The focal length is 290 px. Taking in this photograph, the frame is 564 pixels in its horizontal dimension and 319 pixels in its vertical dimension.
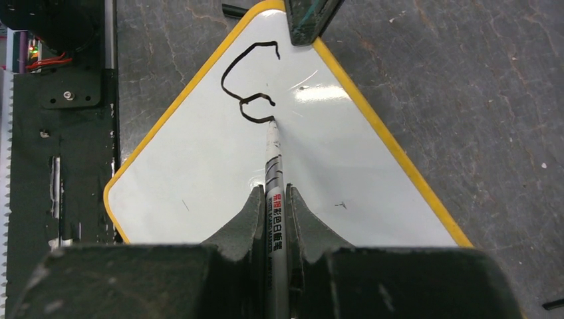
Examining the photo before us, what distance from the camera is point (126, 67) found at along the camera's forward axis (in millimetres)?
367

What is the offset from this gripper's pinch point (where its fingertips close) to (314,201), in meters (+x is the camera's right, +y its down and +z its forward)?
(0.025, 0.011, 0.042)

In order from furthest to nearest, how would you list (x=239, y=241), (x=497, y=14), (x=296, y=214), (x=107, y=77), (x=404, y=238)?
(x=497, y=14) > (x=107, y=77) > (x=404, y=238) > (x=296, y=214) > (x=239, y=241)

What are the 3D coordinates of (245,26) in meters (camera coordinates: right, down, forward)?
(-0.023, -0.087, 0.186)

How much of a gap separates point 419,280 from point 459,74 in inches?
18.08

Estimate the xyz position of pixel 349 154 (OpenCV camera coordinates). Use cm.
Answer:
(4.2, -0.4, 17.5)

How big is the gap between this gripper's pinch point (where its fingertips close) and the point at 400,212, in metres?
0.076

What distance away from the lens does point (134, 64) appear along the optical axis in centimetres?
36.9

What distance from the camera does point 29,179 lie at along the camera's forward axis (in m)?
0.331

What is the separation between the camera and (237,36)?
191 mm

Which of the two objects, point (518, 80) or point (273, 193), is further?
point (518, 80)

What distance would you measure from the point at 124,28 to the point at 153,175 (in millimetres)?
240

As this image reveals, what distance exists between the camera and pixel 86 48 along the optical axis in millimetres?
353

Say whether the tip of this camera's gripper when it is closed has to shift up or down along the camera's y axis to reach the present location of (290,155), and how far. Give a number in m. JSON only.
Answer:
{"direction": "up", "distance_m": 0.020}

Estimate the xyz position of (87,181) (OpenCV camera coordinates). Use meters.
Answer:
(-0.228, 0.025, 0.338)

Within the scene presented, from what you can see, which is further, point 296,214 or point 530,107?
point 530,107

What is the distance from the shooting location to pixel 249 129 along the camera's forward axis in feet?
0.666

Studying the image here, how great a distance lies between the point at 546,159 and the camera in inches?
15.34

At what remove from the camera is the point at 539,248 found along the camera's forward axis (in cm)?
36.7

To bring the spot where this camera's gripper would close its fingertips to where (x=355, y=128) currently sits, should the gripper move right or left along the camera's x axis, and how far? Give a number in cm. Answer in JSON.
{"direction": "right", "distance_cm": 4.6}

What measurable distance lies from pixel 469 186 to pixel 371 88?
0.182 metres

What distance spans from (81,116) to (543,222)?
23.74 inches

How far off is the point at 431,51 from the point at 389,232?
1.106 ft

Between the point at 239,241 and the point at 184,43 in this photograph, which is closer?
the point at 239,241

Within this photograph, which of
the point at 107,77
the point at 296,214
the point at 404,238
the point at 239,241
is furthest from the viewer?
the point at 107,77

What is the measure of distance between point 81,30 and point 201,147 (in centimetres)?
24.4

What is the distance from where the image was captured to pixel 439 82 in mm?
397
